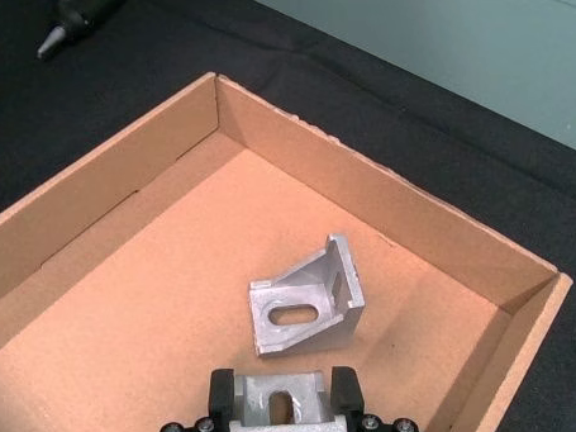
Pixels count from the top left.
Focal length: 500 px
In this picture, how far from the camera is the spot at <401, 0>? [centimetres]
61.9 cm, roughly.
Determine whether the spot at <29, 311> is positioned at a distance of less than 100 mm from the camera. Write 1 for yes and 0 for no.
0
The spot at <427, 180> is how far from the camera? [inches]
About 11.5 in.
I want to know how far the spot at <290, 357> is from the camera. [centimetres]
22.0 cm from the camera.
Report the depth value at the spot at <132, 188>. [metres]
I'd estimate 0.263 m.
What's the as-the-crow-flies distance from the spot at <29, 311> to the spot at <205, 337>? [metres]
Estimated: 0.083 m.
